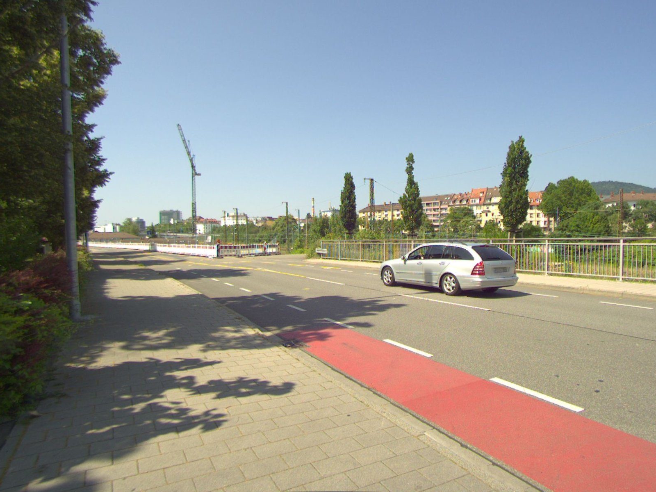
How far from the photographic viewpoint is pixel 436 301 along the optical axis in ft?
28.6

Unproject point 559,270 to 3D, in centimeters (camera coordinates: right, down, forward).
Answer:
(801, 80, 1378)

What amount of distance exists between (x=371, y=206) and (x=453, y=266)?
50.1 m

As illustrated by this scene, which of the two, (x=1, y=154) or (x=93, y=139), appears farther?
(x=93, y=139)

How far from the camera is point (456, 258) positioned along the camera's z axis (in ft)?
34.1

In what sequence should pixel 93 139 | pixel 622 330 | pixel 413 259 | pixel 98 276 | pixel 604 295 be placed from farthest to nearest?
pixel 93 139
pixel 98 276
pixel 413 259
pixel 604 295
pixel 622 330

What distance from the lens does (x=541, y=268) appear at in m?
14.6

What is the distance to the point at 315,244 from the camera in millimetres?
29901

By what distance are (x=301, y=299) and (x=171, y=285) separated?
445 cm

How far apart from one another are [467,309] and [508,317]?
0.94 metres

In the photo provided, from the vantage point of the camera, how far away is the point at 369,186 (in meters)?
59.6

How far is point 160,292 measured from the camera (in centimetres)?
1008

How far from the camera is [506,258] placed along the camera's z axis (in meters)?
9.78

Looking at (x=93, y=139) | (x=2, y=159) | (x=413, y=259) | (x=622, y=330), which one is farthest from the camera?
(x=93, y=139)

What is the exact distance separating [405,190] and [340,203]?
6.99 meters

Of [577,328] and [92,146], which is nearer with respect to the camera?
[577,328]

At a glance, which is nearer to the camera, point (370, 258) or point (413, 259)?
point (413, 259)

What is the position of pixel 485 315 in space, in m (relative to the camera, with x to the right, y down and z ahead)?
(2.81, 1.19, 7.15)

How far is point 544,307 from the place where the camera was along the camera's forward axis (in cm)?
778

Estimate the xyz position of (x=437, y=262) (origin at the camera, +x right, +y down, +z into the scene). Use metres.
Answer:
(2.99, 0.43, 10.98)

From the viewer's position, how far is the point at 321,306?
8423mm

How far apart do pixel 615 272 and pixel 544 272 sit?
1.96 meters

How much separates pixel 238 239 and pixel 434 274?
26.7m
